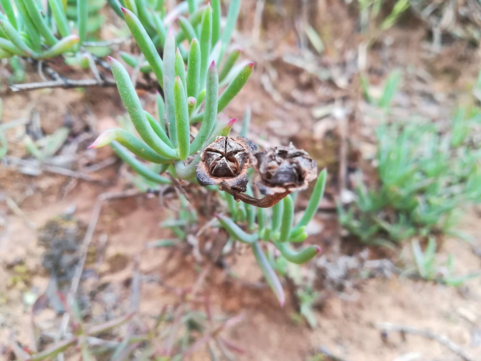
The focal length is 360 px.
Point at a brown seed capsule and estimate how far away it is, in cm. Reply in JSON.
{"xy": [284, 169], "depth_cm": 5.7}
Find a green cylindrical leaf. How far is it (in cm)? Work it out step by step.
Pixel: (170, 83)
Opposite edges: (169, 28), (174, 146)
Apparent span = √((174 - 169)² + (146 - 28)²) = 118 px
Actual span ≈ 2.7 cm
Distance = focal length · actual span / apparent span = 360 · 2.7 / 118 = 8.2 cm
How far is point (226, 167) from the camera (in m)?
0.064
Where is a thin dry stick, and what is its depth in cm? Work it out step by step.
Pixel: (252, 199)
Opposite edges: (219, 188), (288, 195)
Apparent span = √((288 - 219)² + (195 - 188)²) = 69 px
Actual span ≈ 1.3 cm
Distance = focal length · actual span / apparent span = 360 · 1.3 / 69 = 6.8 cm
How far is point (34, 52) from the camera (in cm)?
9.2
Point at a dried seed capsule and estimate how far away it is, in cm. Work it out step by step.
Pixel: (226, 162)
Opposite edges: (198, 181), (255, 143)
Apparent span = √((255 - 198)² + (181 - 143)²) = 69 px
Actual span ≈ 1.2 cm
Distance = focal length · actual span / apparent span = 360 · 1.2 / 69 = 6.3 cm
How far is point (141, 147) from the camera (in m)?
0.076
